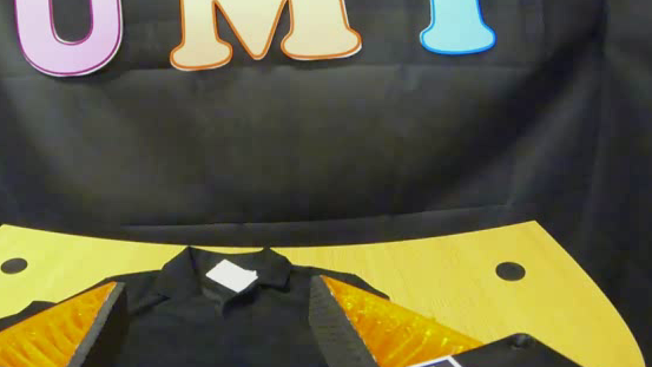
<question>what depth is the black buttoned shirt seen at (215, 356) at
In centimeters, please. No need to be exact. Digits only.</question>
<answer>38</answer>
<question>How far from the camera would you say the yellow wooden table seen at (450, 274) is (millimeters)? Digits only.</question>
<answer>577</answer>
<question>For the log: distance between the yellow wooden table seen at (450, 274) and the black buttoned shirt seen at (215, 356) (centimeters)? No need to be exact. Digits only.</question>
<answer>37</answer>
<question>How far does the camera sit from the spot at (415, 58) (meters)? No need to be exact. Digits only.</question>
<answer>0.69</answer>
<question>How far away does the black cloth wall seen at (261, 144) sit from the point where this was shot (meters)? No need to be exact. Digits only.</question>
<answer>0.71</answer>
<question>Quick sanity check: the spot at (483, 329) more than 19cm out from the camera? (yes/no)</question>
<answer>yes</answer>
